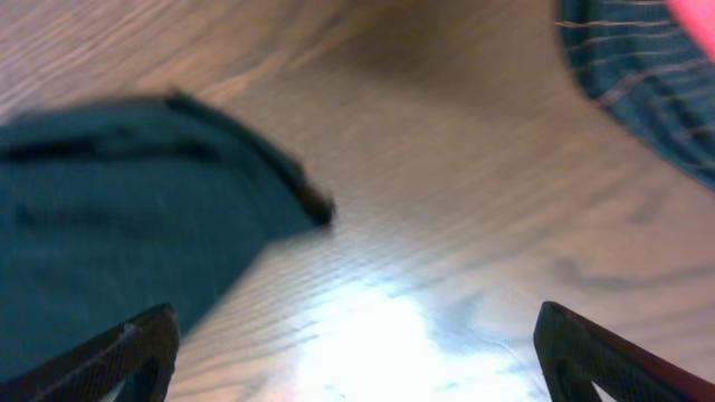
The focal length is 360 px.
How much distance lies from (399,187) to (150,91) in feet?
0.605

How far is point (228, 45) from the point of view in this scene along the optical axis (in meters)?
0.239

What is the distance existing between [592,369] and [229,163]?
0.227 meters

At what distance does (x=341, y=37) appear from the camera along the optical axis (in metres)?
0.228

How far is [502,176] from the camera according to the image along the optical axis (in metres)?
0.222

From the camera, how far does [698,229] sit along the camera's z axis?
0.209 m

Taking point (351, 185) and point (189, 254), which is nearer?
point (351, 185)

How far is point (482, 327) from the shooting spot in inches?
9.15

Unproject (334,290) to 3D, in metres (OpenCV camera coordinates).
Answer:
(-0.013, 0.062, 0.245)

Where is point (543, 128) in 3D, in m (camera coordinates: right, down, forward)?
(0.113, -0.042, 0.216)

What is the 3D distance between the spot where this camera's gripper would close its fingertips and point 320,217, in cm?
15.0

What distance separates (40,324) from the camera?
28.6cm

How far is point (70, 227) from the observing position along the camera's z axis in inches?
10.67

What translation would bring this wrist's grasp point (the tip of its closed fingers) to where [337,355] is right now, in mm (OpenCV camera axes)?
(-11, 73, 154)

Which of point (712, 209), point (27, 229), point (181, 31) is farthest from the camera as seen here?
point (27, 229)

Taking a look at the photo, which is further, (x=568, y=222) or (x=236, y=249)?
(x=236, y=249)

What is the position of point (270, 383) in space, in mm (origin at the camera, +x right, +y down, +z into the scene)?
(-60, 132, 258)

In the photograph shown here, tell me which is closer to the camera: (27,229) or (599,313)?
(599,313)

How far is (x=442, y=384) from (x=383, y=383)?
39 mm

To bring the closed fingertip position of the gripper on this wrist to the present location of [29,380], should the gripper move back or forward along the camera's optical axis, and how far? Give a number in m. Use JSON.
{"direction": "back", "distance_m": 0.035}

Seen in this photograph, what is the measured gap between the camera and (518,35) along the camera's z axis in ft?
0.698

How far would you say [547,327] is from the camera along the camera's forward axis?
89 millimetres

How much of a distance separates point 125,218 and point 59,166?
64mm

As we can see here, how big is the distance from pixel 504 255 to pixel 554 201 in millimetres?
44

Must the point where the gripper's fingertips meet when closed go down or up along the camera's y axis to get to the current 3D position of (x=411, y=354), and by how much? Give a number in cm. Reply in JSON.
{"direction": "down", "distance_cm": 6.9}

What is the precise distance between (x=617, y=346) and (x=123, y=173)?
0.292 meters

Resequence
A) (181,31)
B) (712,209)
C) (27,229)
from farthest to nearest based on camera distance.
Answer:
(27,229), (181,31), (712,209)
